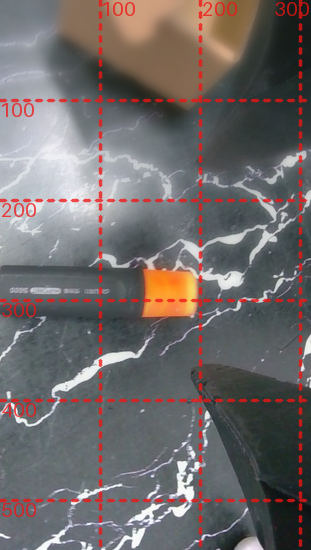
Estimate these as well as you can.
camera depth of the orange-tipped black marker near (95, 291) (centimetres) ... 17.1
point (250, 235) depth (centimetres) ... 23.3
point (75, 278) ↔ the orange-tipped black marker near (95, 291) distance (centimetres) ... 1.2
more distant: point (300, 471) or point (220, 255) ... point (220, 255)
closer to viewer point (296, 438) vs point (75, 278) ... point (296, 438)
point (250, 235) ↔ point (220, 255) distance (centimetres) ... 3.0
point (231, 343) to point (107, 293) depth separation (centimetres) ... 4.8
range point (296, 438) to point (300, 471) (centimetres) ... 1.4
